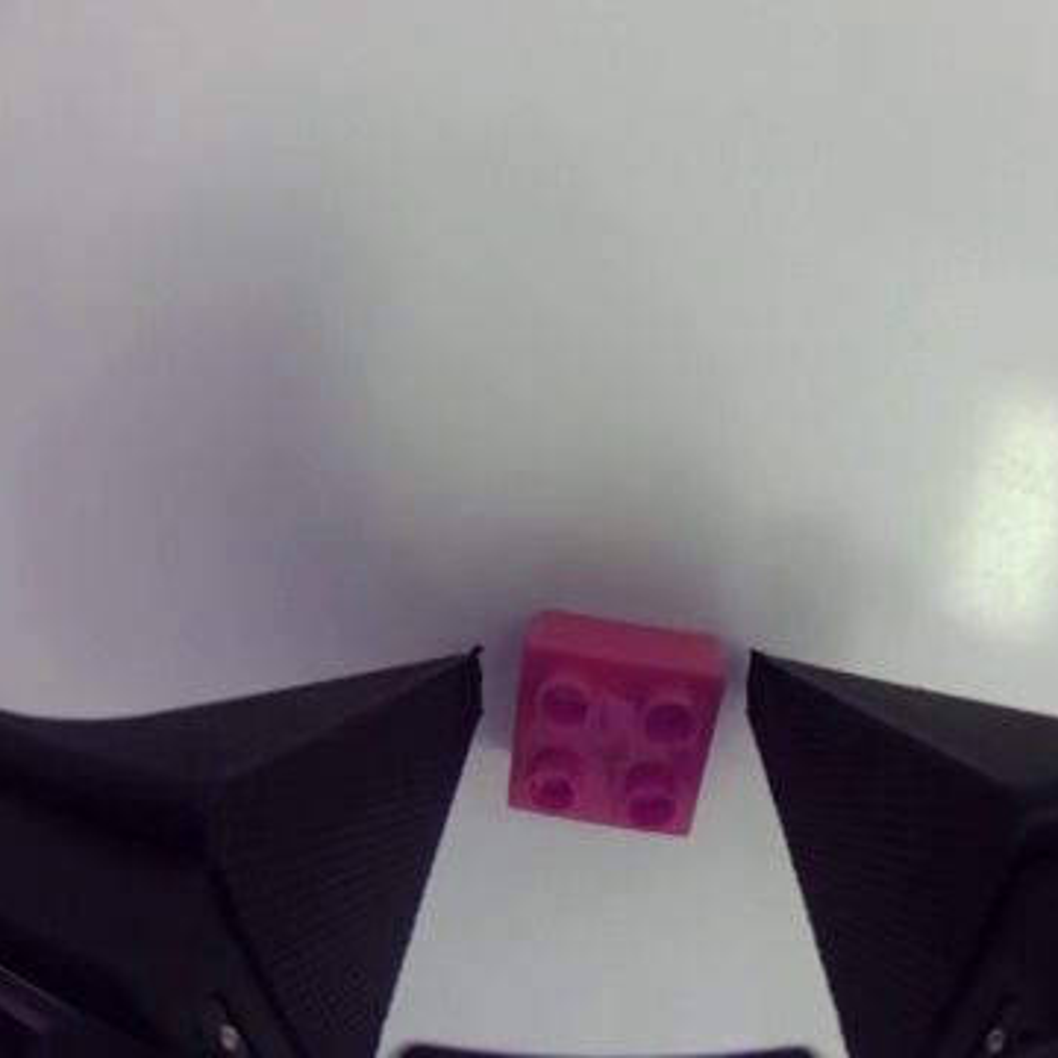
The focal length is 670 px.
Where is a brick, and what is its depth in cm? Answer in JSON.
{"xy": [624, 724], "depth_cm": 9.9}
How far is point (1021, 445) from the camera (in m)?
0.109
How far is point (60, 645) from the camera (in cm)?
12.9
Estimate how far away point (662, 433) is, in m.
0.113
